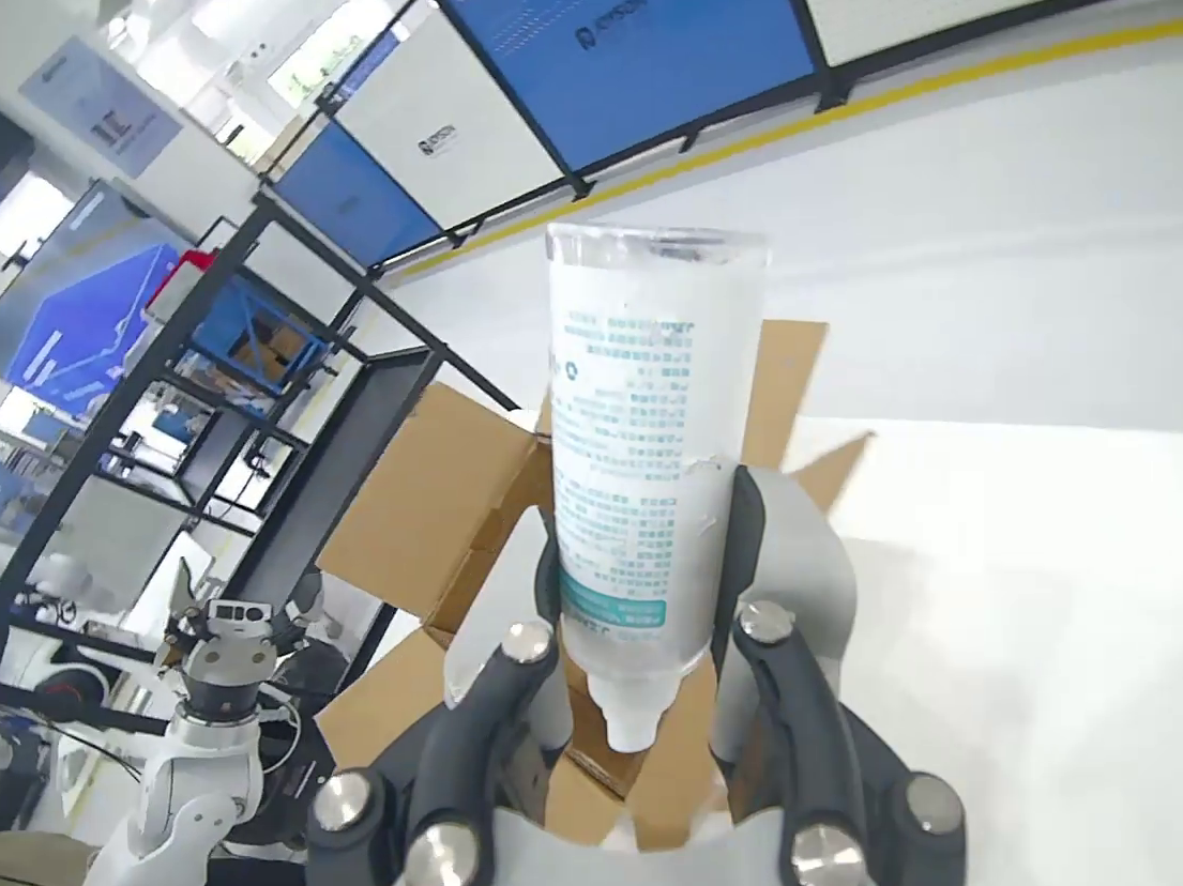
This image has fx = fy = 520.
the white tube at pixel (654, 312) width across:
3.4 cm
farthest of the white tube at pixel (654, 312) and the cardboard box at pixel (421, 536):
The cardboard box
